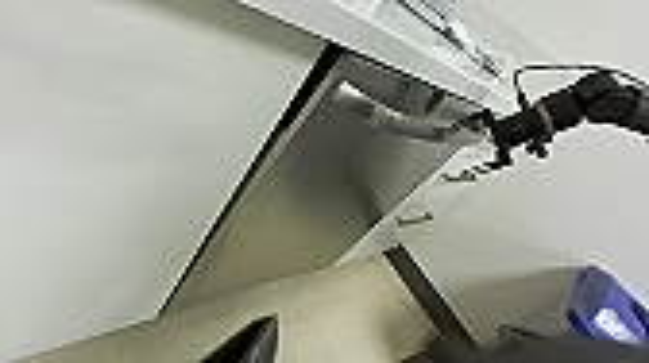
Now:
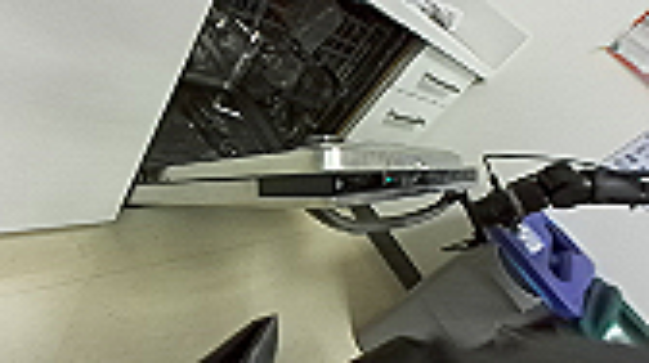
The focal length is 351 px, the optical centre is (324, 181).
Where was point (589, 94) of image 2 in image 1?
out of view
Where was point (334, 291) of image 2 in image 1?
[377, 356]
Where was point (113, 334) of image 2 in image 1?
out of view
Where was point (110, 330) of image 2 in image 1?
out of view
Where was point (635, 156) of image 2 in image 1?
out of view
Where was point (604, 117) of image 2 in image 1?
out of view
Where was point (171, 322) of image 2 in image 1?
out of view
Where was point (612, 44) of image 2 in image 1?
out of view
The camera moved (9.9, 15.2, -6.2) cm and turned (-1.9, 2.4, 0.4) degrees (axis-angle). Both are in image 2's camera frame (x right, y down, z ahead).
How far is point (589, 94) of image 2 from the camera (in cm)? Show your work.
Match in image 1: out of view, so can't triangulate
Estimated depth ≈ 114.5 cm
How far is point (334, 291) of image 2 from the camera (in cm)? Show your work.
Match in image 1: (377, 356)
Lens distortion: small
With the camera's turn undone = (377, 356) rotated by (1.9, -2.4, -0.4) degrees = (362, 340)
Parallax in y = 340 - 291 = 49 px
Pixels from centre = 340 - 181 = 159 px
Depth = (focal length * move down - pixels from centre * move ahead) / parallax = (351 * 15.2 - 159 * (-6.2)) / 49 = (5335.2 - (-985.8)) / 49 = 6321 / 49 = 129.0 cm
